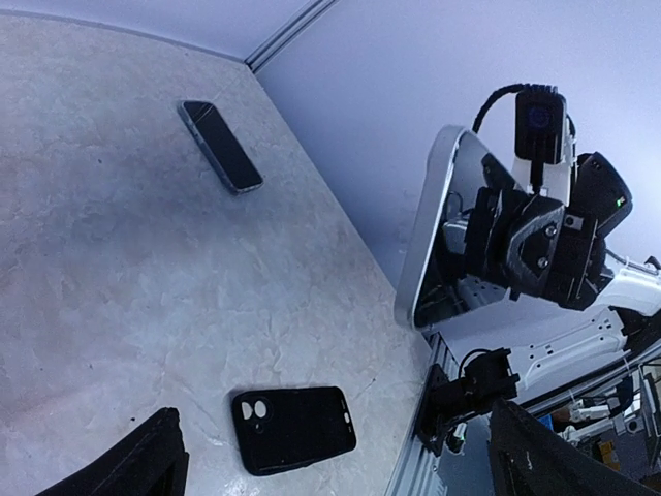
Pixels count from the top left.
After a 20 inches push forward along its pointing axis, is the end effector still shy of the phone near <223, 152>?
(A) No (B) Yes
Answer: A
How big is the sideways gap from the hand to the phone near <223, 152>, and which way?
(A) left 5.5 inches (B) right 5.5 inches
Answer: A
